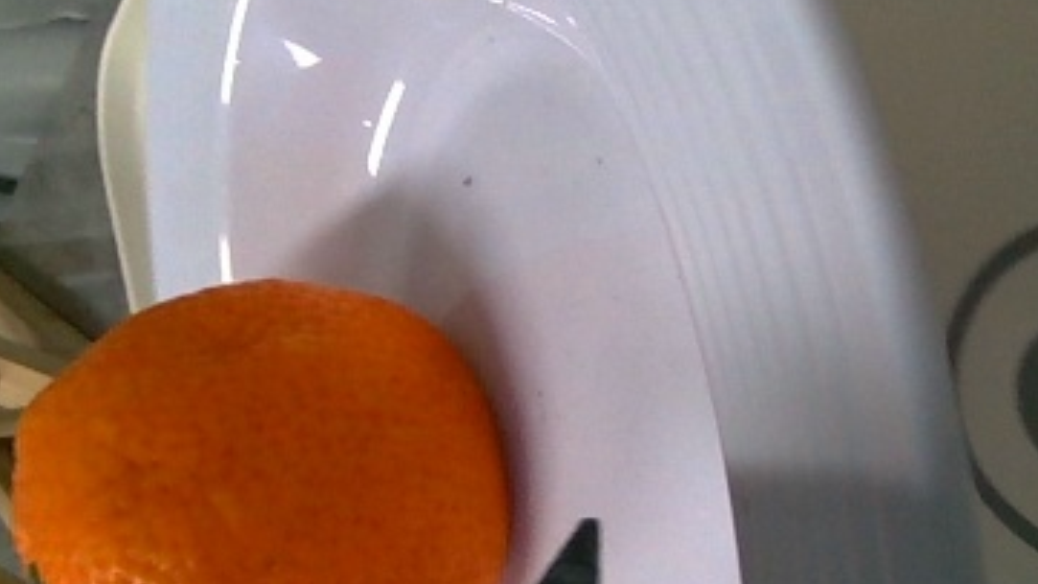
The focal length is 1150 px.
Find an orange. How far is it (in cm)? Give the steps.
Position in the image: (263, 493)
Edges: (41, 580), (495, 433)
Size in the image = sqrt((495 - 41)**2 + (580 - 433)**2) = 477 px
Real size ~ 6.3 cm
Distance from the camera = focal length * real size / size in the image = 1150 * 6.3 / 477 = 15.2 cm
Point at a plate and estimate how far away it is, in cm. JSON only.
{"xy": [493, 61], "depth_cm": 16.9}
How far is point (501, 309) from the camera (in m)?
0.174
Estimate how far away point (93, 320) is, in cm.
42.7
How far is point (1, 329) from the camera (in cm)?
50.0
